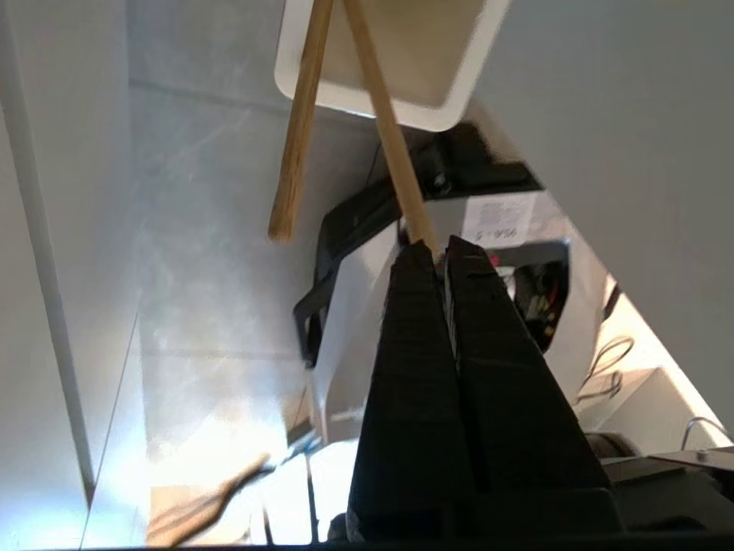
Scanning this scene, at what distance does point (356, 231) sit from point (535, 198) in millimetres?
253

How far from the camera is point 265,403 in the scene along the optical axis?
4.195ft

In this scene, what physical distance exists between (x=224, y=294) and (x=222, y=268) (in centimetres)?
6.8

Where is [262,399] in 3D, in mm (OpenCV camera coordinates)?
(-264, 313, 1267)

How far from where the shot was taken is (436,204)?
0.648 metres

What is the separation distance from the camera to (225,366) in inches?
45.70

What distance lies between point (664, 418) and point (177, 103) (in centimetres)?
148.8

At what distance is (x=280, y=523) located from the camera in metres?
1.597

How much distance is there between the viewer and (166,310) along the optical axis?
1018mm

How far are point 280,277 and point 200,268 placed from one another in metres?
0.148

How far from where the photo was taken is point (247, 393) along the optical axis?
1.238m

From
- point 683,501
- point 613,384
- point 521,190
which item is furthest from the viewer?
point 613,384

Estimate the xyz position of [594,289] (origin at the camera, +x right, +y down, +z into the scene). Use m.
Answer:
(0.376, 0.024, 0.807)

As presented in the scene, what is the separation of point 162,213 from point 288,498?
107.2 centimetres

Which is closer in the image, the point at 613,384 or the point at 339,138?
the point at 339,138

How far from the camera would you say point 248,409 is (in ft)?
4.208

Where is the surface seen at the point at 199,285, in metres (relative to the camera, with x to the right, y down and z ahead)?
(-0.326, 0.019, 0.986)

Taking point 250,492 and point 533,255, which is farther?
point 250,492

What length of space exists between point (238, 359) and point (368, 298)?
1.666 feet

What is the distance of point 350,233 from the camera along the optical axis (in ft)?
2.414

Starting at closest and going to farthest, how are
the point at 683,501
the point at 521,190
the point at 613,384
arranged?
the point at 683,501 → the point at 521,190 → the point at 613,384

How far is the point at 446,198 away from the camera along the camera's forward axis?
0.647 metres
